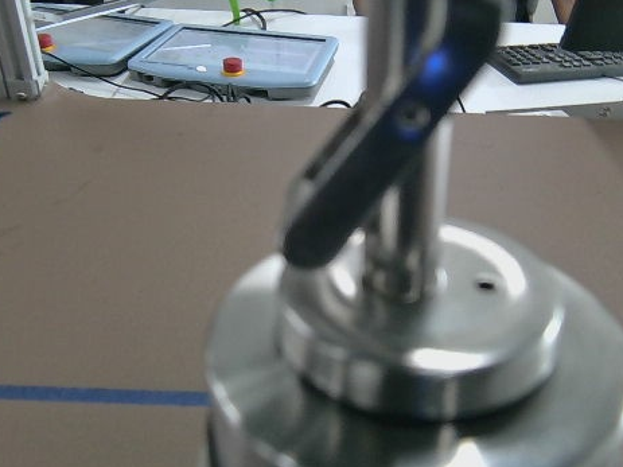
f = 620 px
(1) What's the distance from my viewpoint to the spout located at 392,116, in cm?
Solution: 10.8
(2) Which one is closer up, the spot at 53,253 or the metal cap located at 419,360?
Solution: metal cap located at 419,360
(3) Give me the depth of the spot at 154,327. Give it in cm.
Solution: 39.5
